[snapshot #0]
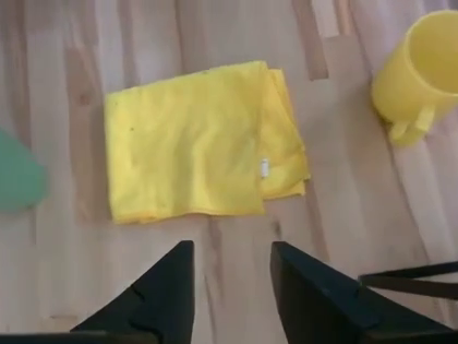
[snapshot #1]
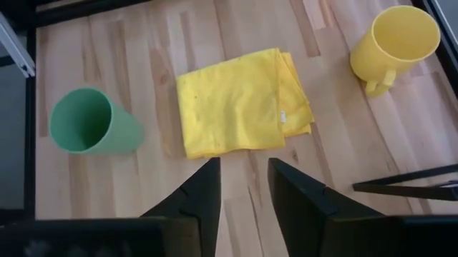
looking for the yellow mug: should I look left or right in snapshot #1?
Right.
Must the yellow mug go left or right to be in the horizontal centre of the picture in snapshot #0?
Left.
